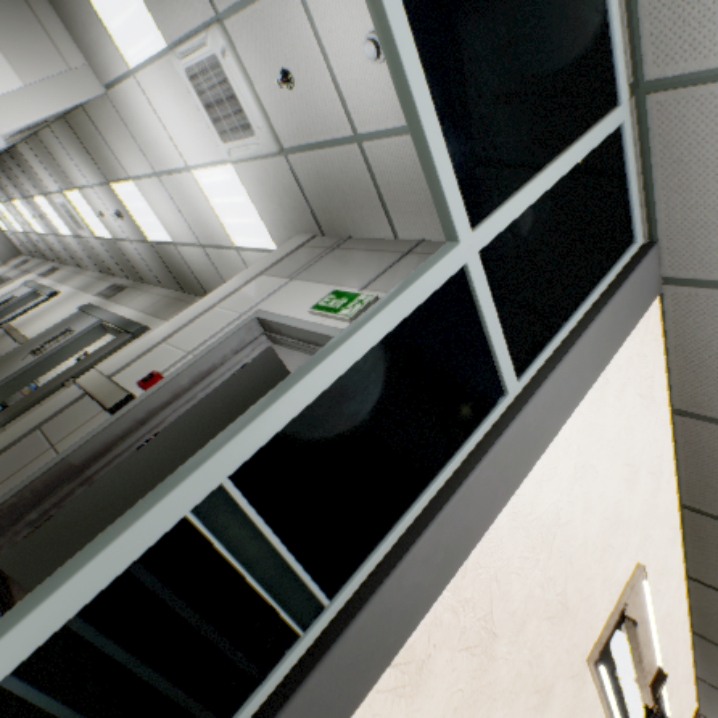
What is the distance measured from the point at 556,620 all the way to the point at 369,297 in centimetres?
217

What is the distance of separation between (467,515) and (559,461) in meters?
0.71

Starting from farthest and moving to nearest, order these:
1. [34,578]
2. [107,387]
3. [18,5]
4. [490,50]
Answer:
[18,5]
[107,387]
[34,578]
[490,50]

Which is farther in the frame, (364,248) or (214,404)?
(364,248)

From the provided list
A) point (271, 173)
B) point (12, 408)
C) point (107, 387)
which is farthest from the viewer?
point (12, 408)

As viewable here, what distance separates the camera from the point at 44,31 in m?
5.84

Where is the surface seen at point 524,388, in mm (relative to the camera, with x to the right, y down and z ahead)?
(699, 125, 2097)

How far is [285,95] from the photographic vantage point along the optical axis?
3976mm

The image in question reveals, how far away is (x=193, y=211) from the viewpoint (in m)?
6.68

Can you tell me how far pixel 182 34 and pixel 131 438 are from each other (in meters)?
3.32

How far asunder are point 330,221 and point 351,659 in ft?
12.1

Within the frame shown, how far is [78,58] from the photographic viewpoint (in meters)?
6.05

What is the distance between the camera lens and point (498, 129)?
1754 mm

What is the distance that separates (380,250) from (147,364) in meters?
1.95

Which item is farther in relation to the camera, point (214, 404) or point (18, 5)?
point (18, 5)

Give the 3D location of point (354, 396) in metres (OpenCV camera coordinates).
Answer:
(0.00, 0.11, 1.57)

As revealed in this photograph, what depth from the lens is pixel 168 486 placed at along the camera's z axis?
126cm

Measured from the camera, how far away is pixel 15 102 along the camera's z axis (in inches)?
228

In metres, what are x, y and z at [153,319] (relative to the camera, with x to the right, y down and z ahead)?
(-3.28, -0.64, 8.83)

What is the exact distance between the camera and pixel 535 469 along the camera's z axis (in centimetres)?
220

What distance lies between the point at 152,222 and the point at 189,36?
13.4 ft

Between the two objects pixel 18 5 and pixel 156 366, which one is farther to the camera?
pixel 18 5

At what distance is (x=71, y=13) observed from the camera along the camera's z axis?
5.60 m
